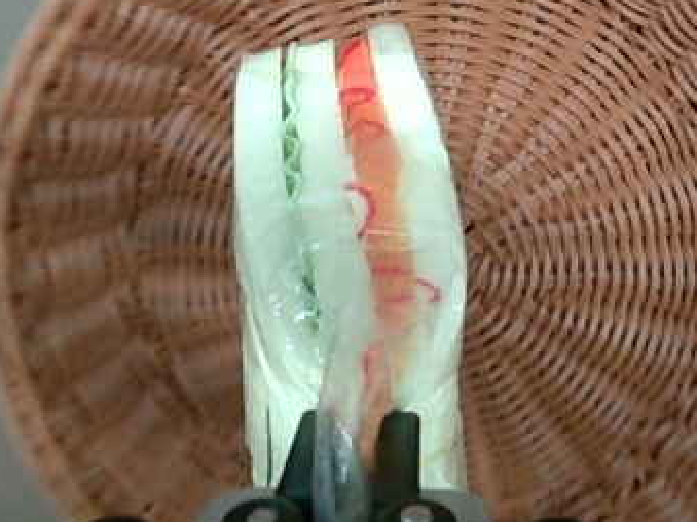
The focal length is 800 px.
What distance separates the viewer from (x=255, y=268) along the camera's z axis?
0.19 metres

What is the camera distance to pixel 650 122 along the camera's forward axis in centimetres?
27.2

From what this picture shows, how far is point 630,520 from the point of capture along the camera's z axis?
289 mm

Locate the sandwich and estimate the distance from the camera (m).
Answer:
[350,241], 0.189 m

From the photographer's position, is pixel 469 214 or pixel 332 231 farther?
pixel 469 214

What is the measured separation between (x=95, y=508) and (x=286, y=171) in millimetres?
150

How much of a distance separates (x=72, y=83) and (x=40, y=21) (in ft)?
0.07

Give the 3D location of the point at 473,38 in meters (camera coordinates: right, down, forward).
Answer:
(0.044, -0.079, 0.274)

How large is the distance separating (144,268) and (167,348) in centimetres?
3.2

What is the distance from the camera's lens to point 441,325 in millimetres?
181

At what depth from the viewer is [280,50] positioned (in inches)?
8.93

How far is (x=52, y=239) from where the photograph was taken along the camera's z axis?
10.98 inches

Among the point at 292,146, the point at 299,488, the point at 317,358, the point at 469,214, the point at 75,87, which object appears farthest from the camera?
the point at 469,214

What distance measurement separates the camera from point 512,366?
0.978 ft

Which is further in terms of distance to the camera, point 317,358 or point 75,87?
point 75,87

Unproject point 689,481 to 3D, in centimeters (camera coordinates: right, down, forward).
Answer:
(12.2, 7.9, 28.0)

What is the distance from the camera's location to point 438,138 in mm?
210

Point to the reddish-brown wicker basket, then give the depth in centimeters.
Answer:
(665, 190), 27.7 centimeters

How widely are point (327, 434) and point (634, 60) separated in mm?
188
